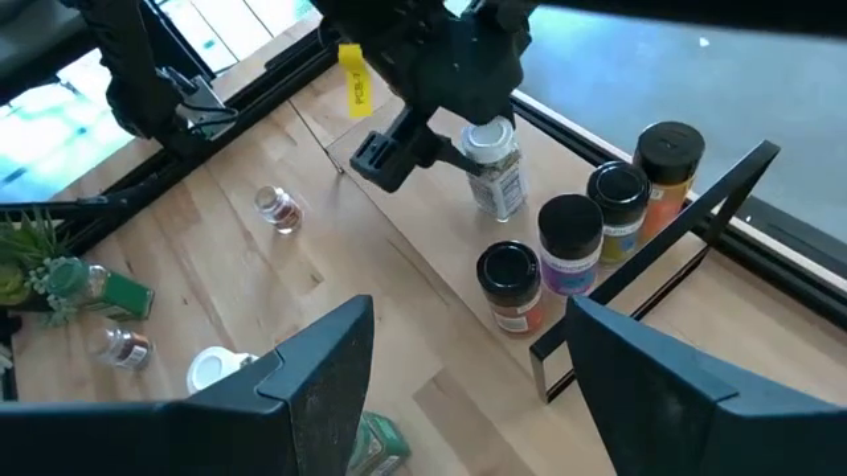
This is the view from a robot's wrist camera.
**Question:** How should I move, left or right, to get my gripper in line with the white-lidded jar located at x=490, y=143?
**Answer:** right

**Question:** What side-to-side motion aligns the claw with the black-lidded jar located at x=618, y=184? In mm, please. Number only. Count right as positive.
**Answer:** 125

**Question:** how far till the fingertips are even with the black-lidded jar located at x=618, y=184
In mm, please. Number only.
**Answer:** 210

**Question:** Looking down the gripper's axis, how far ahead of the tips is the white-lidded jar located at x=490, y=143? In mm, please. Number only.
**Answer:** 271

